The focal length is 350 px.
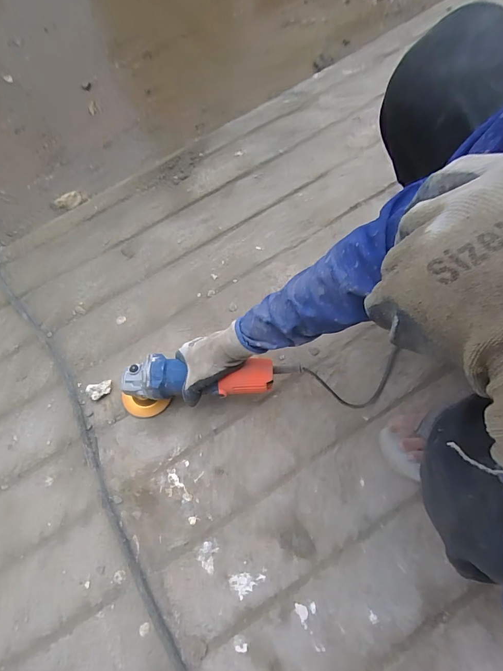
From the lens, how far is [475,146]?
287 mm

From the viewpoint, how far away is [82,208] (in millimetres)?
910

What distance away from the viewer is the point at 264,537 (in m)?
0.502

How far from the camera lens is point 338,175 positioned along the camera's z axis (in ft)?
2.895

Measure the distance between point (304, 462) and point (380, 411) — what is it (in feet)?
0.491

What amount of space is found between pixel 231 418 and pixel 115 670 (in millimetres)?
387

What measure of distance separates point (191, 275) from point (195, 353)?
30.1 cm

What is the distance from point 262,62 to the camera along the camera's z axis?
4.205 feet

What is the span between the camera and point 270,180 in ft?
2.929

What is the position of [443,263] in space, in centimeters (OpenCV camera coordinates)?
(8.2, -2.9, 16.3)

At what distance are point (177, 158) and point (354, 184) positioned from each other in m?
0.456

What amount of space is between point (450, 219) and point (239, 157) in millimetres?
875

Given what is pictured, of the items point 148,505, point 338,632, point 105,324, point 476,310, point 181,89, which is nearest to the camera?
point 476,310

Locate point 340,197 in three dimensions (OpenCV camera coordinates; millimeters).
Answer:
(194, -299, 844)

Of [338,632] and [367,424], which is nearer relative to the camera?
[338,632]

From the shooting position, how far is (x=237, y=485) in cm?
54.4

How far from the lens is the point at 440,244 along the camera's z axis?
0.167 metres

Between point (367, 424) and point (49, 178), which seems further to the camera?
point (49, 178)

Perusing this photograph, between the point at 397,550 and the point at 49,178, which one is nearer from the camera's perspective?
the point at 397,550

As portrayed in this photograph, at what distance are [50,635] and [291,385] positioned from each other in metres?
0.525

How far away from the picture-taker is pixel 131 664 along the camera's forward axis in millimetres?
430

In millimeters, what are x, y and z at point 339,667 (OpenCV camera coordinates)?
(112, 426, 421)

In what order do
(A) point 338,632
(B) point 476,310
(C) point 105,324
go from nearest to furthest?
(B) point 476,310 < (A) point 338,632 < (C) point 105,324
